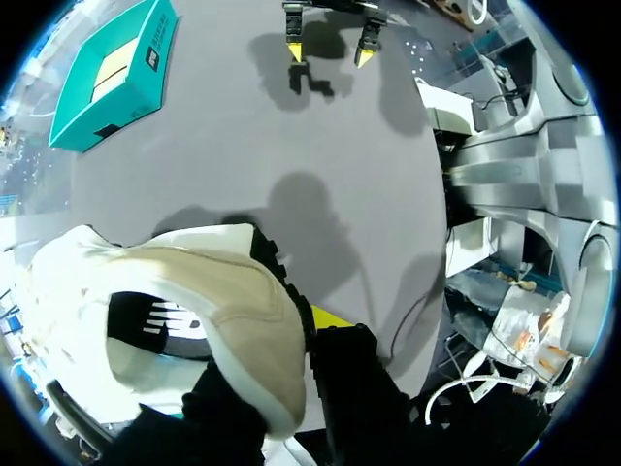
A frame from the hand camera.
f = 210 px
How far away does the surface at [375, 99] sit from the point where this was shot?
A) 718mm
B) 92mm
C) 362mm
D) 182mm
C)
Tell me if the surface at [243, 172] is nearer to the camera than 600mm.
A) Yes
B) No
A)
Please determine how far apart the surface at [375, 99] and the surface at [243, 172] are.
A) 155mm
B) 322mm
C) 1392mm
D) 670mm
B)
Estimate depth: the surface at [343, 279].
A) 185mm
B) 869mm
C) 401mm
C)
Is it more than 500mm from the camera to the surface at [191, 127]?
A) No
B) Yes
A)
